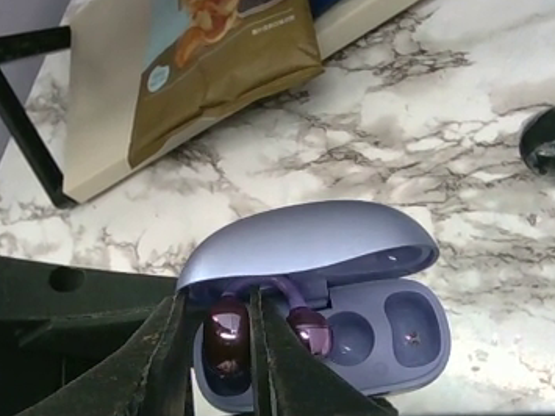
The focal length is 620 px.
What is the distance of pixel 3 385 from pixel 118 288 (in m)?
0.04

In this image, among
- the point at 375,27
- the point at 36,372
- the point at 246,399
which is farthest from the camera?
the point at 375,27

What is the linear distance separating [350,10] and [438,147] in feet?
0.41

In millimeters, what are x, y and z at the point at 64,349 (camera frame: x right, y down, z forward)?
(-61, 40, 171)

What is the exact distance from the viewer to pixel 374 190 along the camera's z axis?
410 millimetres

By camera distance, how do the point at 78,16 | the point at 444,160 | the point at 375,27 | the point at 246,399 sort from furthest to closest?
the point at 78,16
the point at 375,27
the point at 444,160
the point at 246,399

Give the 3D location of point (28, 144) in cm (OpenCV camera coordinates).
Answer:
(-23.8, -6.0, 57.6)

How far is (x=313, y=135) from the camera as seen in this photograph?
45.8 cm

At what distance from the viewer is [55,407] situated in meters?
0.08

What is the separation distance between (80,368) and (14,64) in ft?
2.18

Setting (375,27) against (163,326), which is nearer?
(163,326)

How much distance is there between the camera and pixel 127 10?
24.78 inches

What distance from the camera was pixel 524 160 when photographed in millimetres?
343

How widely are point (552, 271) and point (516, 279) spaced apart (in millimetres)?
18

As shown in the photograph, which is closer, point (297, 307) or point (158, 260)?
point (297, 307)

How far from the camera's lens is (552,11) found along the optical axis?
388 millimetres

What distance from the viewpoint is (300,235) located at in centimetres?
13.8

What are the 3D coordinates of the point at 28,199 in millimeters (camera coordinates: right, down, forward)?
(-270, -9, 652)

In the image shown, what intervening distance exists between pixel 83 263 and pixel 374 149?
292mm

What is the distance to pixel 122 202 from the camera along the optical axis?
1.826ft

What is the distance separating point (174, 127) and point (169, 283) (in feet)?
1.08

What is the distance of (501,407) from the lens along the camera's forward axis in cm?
31.4

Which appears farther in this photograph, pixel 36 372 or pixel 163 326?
pixel 36 372
